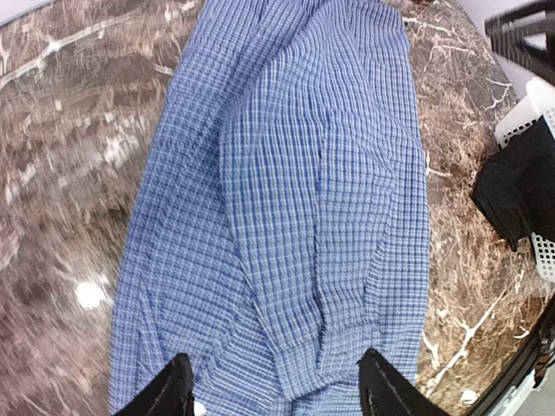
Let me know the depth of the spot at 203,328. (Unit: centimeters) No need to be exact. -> 22 cm
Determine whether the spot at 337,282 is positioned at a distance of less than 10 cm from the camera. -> Nope
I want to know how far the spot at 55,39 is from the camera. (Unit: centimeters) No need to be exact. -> 23 cm
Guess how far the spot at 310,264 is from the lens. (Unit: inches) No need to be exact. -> 9 in
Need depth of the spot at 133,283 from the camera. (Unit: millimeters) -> 206 mm
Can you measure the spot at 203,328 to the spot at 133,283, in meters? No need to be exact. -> 0.06 m
